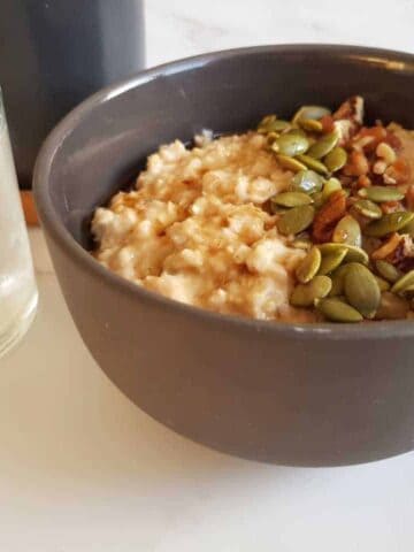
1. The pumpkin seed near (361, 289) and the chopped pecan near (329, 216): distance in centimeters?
That's roughly 3 cm.
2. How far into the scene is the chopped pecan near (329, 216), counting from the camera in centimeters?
31 cm.
